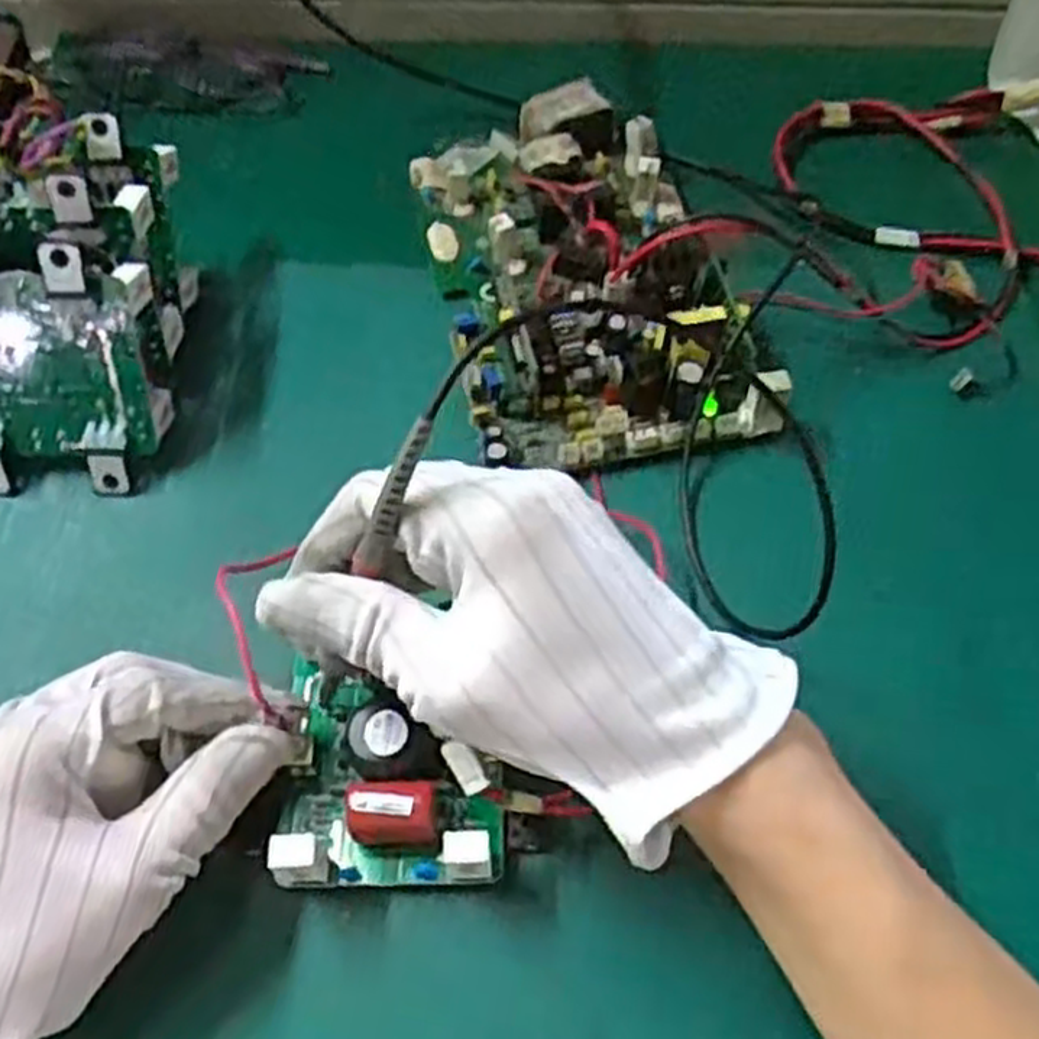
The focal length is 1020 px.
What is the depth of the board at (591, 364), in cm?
43.9
